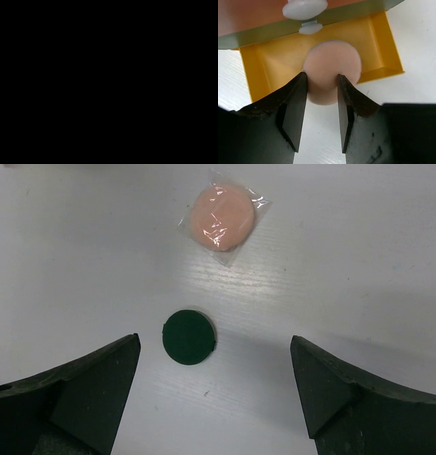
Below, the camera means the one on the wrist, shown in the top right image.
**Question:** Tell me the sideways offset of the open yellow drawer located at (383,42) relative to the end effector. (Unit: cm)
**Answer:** right by 8.3 cm

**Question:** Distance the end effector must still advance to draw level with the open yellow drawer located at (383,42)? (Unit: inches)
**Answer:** 3.7 in

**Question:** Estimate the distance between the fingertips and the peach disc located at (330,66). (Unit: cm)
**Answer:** 1.3 cm

